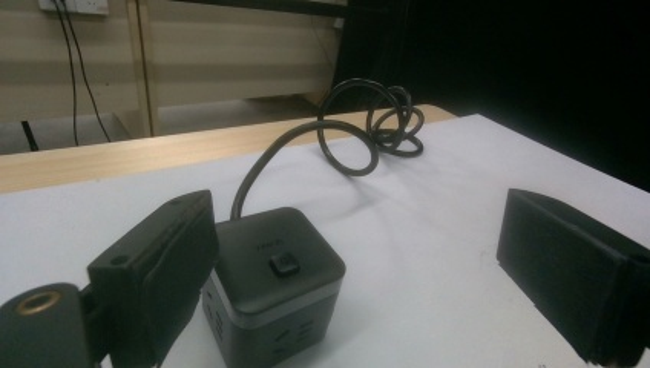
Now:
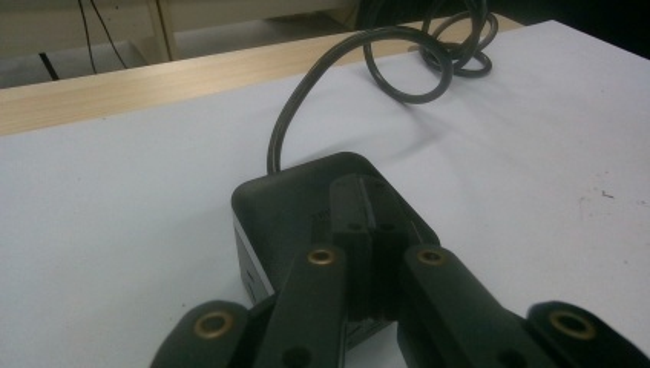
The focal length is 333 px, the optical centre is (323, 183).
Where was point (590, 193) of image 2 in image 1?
[491, 248]
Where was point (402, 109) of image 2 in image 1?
[346, 180]
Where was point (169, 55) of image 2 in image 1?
[151, 128]
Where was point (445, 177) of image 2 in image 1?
[375, 233]
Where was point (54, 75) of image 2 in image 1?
[32, 141]
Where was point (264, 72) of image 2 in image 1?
[236, 148]
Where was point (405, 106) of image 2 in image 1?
[349, 178]
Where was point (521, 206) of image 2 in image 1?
[435, 256]
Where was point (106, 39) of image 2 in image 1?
[92, 110]
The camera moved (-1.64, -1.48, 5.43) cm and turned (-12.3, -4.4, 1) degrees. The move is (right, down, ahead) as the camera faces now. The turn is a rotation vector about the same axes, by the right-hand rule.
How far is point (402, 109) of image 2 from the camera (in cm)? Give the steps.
In image 1: (346, 180)
Lens distortion: small
Corrected for the turn = (346, 180) rotated by (12.3, 4.4, -1) degrees = (372, 106)
Shift in x = 372 - 402 = -30 px
Pixels from centre = 372 - 323 = 49 px
Depth = (focal length × move right - pixels from centre × move ahead) / shift = (333 × (-1.64) - 49 × 5.43) / (-30) = (-546.12 - 266.07) / (-30) = -812.19 / (-30) = 27.1 cm
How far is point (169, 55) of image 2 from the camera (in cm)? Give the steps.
In image 1: (151, 128)
Lens distortion: small
Corrected for the turn = (151, 128) rotated by (12.3, 4.4, -1) degrees = (172, 57)
Shift in x = 172 - 169 = 3 px, too small to triangulate
Depth ≈ 127.7 cm
